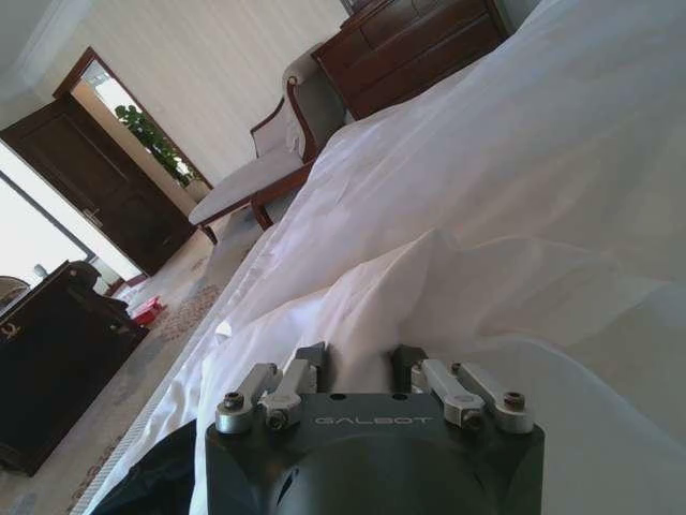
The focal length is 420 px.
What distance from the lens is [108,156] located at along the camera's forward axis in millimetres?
4551

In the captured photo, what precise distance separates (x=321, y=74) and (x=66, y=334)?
2623mm

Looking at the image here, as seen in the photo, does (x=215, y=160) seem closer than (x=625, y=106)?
No

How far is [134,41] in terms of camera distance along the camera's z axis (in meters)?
3.671

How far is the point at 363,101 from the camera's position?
9.761 ft

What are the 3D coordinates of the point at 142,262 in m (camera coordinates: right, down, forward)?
(-2.172, 0.027, 4.622)

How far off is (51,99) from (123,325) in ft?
9.012

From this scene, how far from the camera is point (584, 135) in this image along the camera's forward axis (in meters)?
0.373

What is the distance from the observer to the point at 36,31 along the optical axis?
3.784 meters

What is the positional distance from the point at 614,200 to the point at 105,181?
16.553ft

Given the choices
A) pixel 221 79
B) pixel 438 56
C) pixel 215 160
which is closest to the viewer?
pixel 438 56

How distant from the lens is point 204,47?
3.534 metres

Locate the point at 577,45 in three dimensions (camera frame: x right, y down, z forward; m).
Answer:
(0.275, -0.247, 0.480)

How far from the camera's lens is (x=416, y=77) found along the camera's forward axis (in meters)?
2.770

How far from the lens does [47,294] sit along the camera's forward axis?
288.0 cm

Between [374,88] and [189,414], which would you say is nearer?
[189,414]

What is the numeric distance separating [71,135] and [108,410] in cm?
308.5

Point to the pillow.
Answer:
[482, 290]
